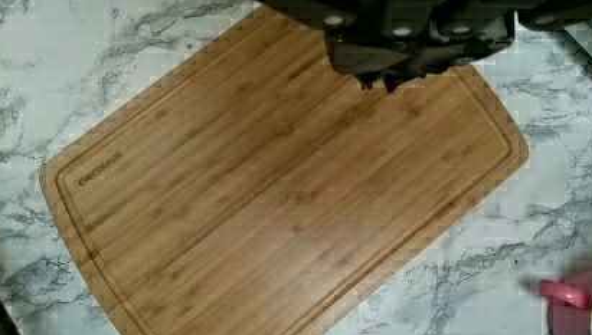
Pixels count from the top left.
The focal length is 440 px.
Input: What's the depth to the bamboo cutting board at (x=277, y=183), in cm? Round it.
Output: Maybe 43 cm.
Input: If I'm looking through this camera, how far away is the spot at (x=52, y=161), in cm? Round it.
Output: About 45 cm.
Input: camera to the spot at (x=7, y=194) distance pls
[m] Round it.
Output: About 0.45 m from the camera.
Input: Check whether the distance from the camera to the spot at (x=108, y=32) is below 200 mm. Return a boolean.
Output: False
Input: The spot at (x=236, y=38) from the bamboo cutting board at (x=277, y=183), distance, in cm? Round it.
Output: Straight line: 16 cm.
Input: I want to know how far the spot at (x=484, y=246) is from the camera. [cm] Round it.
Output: Close to 42 cm.
